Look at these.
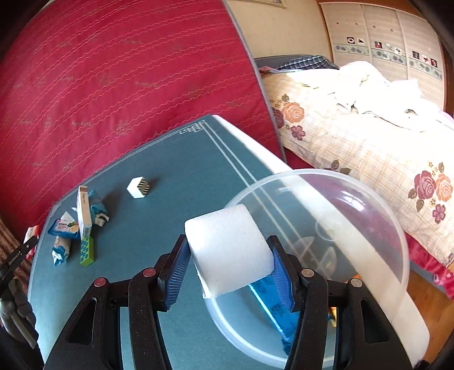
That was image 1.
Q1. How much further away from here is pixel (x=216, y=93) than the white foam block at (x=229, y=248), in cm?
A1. 53.5

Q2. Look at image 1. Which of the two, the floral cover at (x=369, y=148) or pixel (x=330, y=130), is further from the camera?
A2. pixel (x=330, y=130)

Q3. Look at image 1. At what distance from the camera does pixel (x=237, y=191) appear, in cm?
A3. 27.2

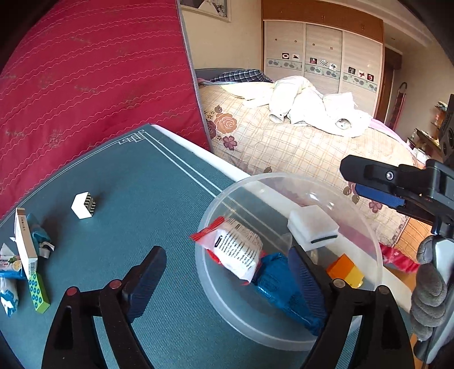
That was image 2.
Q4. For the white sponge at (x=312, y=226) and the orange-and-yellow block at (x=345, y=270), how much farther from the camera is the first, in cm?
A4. 4.0

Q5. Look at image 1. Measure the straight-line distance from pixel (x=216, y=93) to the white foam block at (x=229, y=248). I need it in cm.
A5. 69.8

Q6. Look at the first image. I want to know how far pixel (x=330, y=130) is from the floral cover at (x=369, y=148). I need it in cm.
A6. 21.8

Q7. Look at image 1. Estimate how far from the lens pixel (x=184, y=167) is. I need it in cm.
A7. 36.1

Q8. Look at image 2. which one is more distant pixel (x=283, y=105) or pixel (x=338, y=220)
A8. pixel (x=283, y=105)

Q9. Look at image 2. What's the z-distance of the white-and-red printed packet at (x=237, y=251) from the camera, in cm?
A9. 14.9

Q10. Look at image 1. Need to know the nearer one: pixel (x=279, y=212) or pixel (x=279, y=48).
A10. pixel (x=279, y=212)

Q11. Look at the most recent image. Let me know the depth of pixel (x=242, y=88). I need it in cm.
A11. 90.0

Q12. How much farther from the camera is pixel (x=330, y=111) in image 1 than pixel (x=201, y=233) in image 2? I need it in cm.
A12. 53.8

